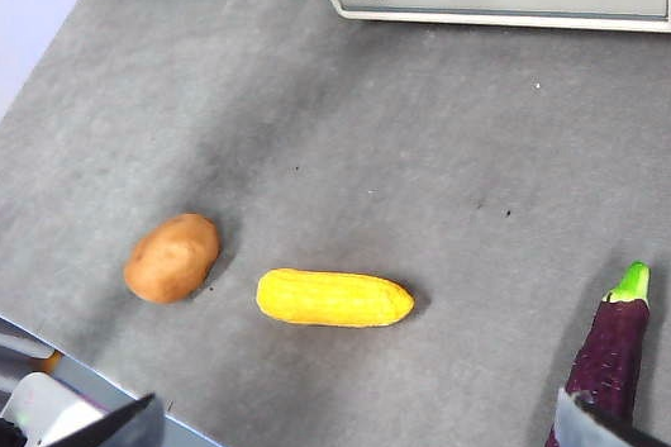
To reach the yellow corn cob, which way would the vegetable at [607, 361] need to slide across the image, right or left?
Left

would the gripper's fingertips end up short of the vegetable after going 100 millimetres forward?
Yes

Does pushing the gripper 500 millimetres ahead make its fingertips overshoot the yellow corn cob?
Yes

